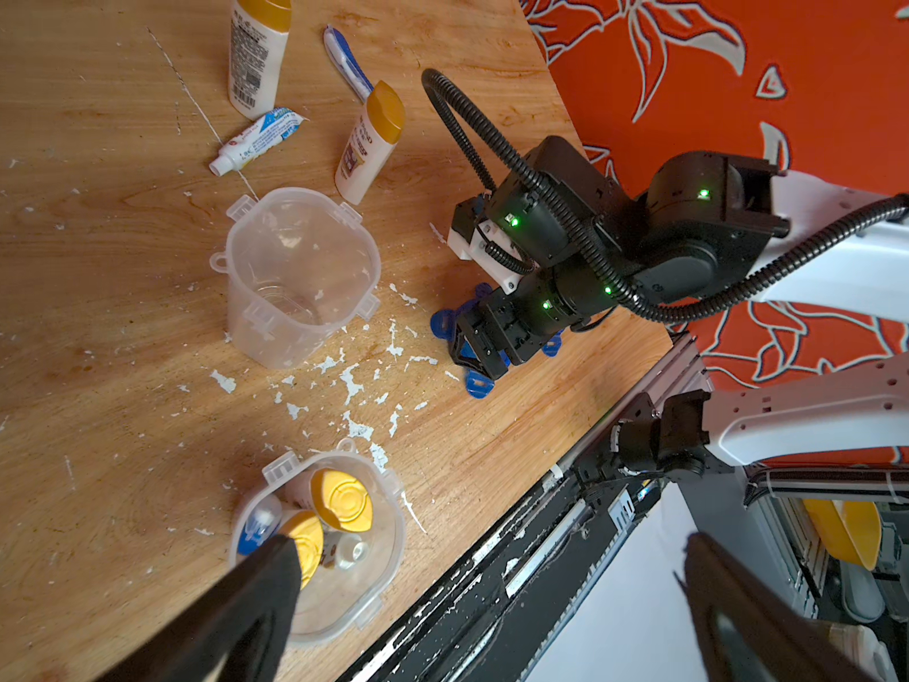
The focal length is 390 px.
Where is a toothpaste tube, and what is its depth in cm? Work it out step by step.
Pixel: (279, 123)
Opposite edges: (210, 169), (295, 113)
Size in pixels = √((295 - 210)² + (169 - 113)²) = 102 px
Physical size ≈ 9.3 cm
Depth = focal length × physical size / size in pixels = 390 × 9.3 / 102 = 35.6 cm
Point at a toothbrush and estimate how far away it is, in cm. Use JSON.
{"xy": [336, 46], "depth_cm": 42.2}
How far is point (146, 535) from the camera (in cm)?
25.4
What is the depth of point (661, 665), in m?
0.486
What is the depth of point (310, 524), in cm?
20.3
